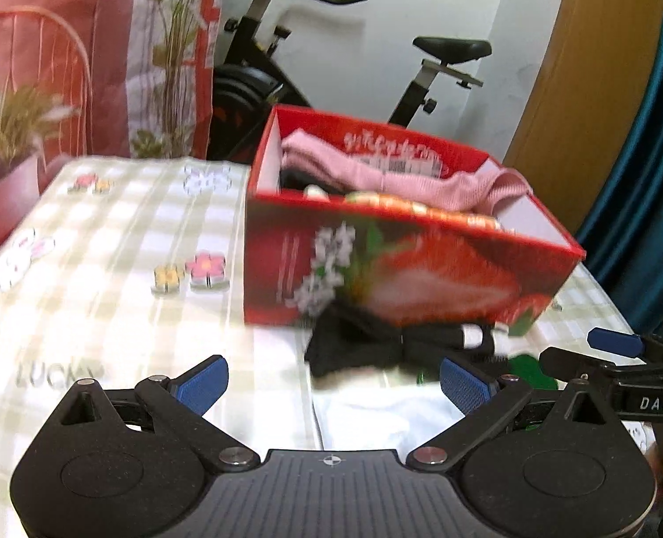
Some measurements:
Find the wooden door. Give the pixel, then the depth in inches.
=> (x=582, y=92), 21 inches
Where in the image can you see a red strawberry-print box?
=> (x=406, y=268)
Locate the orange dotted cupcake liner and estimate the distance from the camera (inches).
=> No orange dotted cupcake liner in view, so I can't say.
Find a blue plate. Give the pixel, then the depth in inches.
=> I don't see any blue plate in this image.
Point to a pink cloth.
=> (x=427, y=184)
